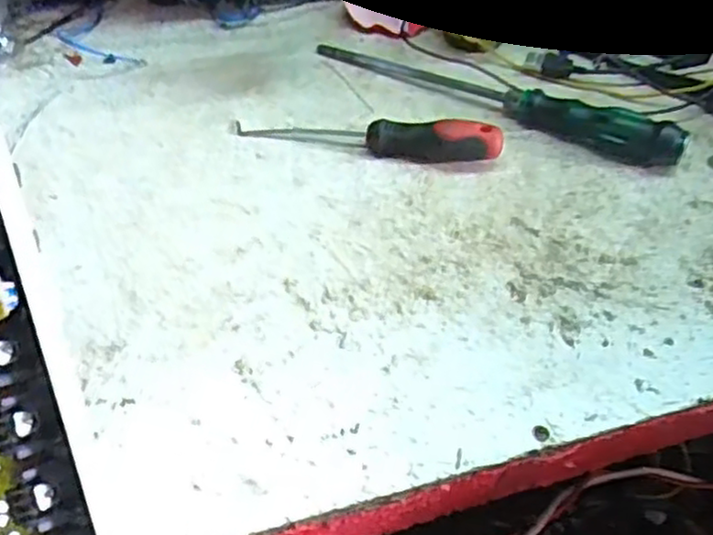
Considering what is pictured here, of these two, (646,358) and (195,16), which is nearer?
(646,358)

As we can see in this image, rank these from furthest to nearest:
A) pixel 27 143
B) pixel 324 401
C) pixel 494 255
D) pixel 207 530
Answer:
pixel 27 143
pixel 494 255
pixel 324 401
pixel 207 530

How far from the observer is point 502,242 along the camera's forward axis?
1.288 ft

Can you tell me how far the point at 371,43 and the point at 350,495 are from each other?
1.058ft

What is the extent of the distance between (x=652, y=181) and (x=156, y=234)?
28.4 cm

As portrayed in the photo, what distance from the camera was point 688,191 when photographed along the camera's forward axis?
415 millimetres

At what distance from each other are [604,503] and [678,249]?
319 millimetres

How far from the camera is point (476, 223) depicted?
40.1 cm

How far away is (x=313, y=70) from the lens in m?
0.487

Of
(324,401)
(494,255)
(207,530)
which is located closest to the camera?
(207,530)

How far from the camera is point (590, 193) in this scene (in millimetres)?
415

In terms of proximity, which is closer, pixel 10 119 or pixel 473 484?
pixel 473 484

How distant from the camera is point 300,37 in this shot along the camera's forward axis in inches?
20.02

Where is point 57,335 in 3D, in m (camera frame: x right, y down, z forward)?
(-0.146, 0.033, 0.352)

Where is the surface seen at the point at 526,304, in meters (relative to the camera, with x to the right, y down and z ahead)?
(0.086, 0.019, 0.367)

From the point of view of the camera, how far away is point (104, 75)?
0.486 m

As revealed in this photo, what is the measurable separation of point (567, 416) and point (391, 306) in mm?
99

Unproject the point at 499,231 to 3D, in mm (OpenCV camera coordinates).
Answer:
(79, -20, 397)

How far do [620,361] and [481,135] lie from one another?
0.492 ft

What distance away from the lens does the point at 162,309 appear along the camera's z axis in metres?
0.366

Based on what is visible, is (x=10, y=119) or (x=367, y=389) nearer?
(x=367, y=389)

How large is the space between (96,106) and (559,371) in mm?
331

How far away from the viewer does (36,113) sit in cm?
46.2
